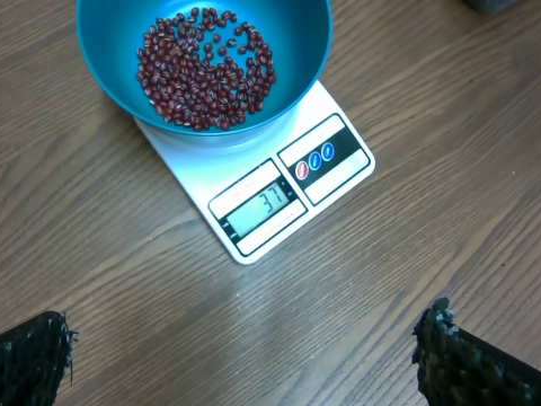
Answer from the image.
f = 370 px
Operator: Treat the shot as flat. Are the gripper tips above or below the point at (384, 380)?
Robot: The gripper tips appear above the point at (384, 380) in the shot.
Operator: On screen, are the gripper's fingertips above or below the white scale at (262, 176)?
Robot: The gripper's fingertips appear below the white scale at (262, 176) in the image.
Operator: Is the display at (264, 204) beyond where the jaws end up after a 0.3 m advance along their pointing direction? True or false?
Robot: False
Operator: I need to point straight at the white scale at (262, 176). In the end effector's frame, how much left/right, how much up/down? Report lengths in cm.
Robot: Move the gripper 1.2 cm right and 4.2 cm down.
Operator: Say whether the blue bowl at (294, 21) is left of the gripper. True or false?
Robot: False
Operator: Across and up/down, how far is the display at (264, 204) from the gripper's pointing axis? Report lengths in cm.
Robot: In gripper coordinates, pointing the fingers straight at the display at (264, 204) calls for a shift of 1.4 cm right and 6.3 cm down.
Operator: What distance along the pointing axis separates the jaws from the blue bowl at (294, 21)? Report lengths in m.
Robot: Around 0.245 m to go.
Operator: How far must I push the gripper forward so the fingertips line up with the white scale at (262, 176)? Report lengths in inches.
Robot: About 8.4 in along the axis.
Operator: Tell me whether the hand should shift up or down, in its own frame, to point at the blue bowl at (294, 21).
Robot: To aim directly at the blue bowl at (294, 21), the end effector must shift, in its own frame, up.
